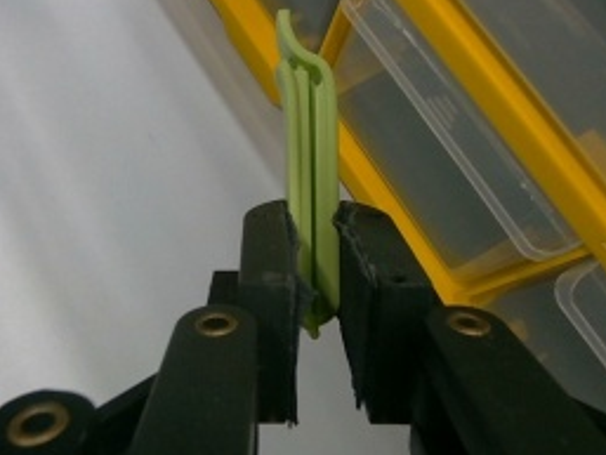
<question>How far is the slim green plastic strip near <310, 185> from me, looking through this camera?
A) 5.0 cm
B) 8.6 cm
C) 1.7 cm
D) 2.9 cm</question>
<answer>B</answer>
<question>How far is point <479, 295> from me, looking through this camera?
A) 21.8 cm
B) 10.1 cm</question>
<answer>A</answer>
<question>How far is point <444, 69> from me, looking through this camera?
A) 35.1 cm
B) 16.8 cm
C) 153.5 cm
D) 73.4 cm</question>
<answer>B</answer>
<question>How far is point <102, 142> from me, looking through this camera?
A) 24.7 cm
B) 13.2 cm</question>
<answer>A</answer>
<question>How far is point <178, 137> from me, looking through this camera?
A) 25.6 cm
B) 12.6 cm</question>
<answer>A</answer>
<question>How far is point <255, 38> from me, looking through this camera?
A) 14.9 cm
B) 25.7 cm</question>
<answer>B</answer>
